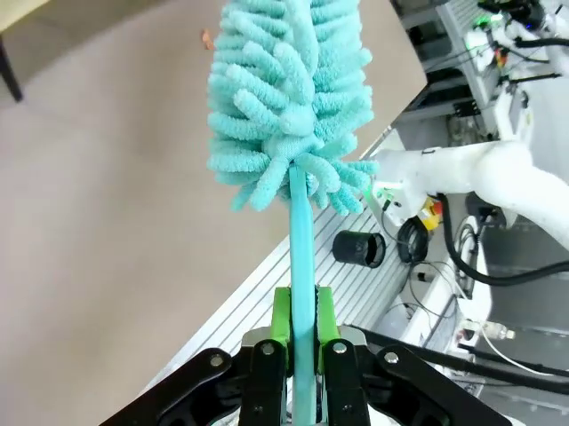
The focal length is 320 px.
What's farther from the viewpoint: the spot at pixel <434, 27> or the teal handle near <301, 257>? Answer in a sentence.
Checking the spot at pixel <434, 27> against the teal handle near <301, 257>, the farther from the camera turns out to be the spot at pixel <434, 27>.
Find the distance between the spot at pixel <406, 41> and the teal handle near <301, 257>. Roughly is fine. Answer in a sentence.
The spot at pixel <406, 41> and the teal handle near <301, 257> sit about 79 centimetres from each other.
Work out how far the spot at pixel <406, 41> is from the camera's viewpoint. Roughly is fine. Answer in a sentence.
Judging by eye, the spot at pixel <406, 41> is 69 centimetres from the camera.
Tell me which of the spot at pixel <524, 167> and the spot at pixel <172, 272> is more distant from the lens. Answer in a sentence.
Of the pair the spot at pixel <524, 167> and the spot at pixel <172, 272>, the one farther out is the spot at pixel <524, 167>.
